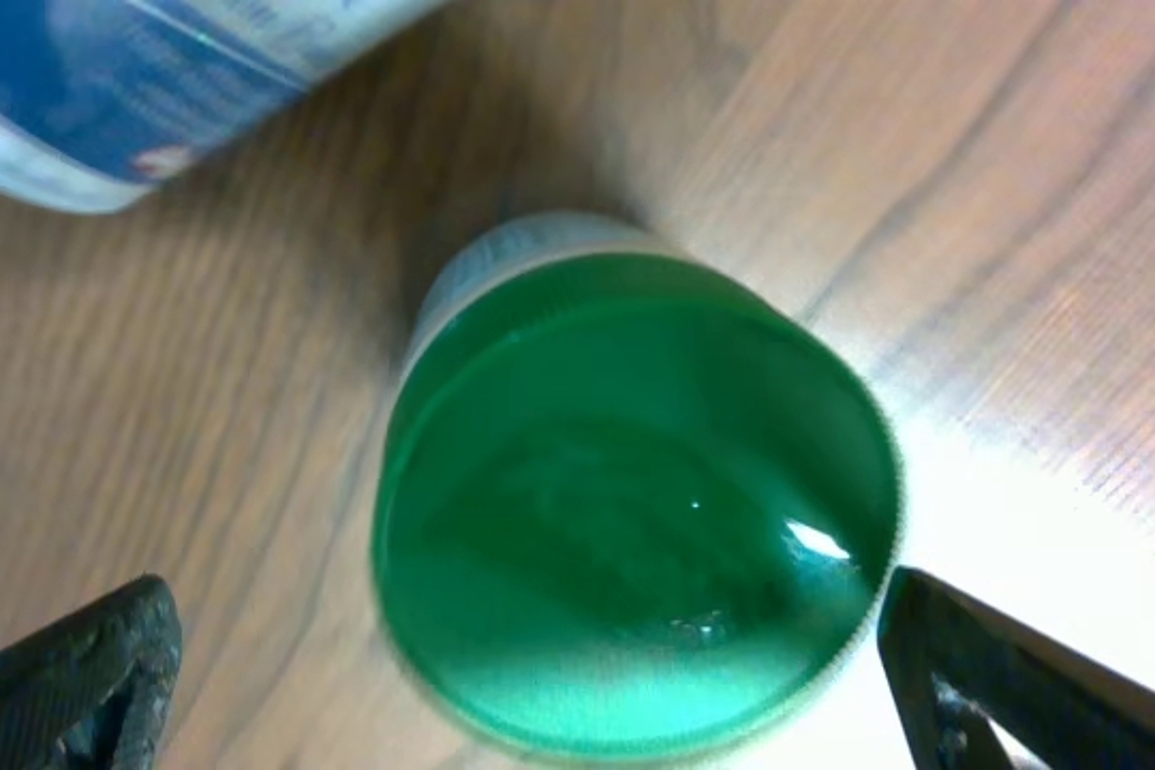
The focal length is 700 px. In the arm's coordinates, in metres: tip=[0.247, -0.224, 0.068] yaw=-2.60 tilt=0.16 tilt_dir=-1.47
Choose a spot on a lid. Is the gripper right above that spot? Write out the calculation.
Lid: at (634, 503)
Spot straight below the gripper: (516, 636)
Offset right in the picture ≈ 0.013 m
Offset up in the picture ≈ 0.024 m
Picture right, in the arm's axes = (cos(yaw), sin(yaw)) = (cos(-2.60), sin(-2.60)) = (-0.857, -0.516)
Picture up, in the arm's axes = (-sin(yaw), cos(yaw)) = (0.516, -0.857)
Move = offset right * picture right + offset up * picture up = 0.013 * (-0.857, -0.516) + 0.024 * (0.516, -0.857) = (0.001, -0.027) m
New position = tip + move = (0.247, -0.224) + (0.001, -0.027) = (0.248, -0.251) m
Distance to move = sqrt(0.001^2 + (-0.027)^2) = 0.027 m
Lined up (within 0.02 m)? 0.027 >= 0.02, so no
